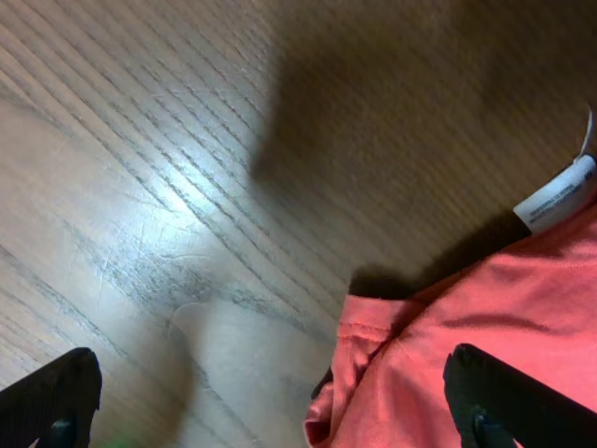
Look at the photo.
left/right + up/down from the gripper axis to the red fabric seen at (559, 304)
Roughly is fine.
right by 11cm, down by 2cm
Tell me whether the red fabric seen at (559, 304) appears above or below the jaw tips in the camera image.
above
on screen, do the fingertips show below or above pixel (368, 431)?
above
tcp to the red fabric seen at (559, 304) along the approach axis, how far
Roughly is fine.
roughly 5cm
